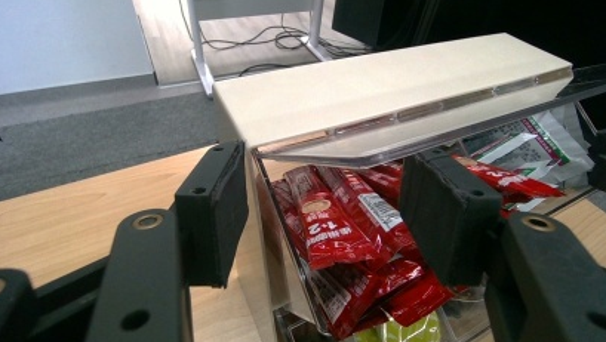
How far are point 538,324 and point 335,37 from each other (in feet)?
8.069

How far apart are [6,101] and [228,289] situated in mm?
1780

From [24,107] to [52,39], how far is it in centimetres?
34.8

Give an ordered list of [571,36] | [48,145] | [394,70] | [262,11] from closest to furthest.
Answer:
1. [394,70]
2. [571,36]
3. [48,145]
4. [262,11]

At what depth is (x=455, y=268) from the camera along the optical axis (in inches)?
3.14

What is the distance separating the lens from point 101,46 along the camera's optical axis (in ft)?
4.933

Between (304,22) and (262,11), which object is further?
(304,22)

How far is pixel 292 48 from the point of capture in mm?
2131

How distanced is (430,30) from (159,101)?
137.4cm

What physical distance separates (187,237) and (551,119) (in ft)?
0.873

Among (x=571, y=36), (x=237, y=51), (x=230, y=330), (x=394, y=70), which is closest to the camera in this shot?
(x=394, y=70)

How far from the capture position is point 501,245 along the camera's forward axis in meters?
0.072

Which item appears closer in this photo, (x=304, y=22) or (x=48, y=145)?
(x=48, y=145)

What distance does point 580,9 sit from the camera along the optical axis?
3.183ft

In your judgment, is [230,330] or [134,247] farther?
[230,330]

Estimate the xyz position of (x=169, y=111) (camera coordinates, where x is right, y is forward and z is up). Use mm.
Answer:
(-643, 1540, 286)

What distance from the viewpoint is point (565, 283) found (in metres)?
0.055

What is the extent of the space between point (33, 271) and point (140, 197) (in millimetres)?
135

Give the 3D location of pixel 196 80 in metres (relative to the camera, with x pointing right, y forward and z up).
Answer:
(-0.580, 1.739, 0.493)

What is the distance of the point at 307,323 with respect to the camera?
243 mm

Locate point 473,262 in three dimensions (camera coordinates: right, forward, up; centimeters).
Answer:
(4.2, 7.9, -2.3)

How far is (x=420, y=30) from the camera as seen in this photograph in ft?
5.256

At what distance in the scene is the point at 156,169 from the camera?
47.0cm
